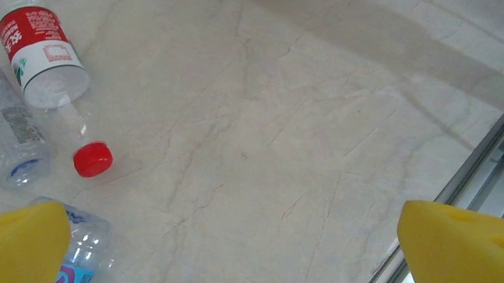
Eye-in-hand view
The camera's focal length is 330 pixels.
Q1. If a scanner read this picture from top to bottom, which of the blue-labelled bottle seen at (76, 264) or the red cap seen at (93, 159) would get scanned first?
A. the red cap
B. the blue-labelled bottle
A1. A

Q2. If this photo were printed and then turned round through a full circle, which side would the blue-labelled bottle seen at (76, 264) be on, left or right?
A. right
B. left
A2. B

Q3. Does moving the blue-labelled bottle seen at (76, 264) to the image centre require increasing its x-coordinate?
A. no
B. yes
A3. B

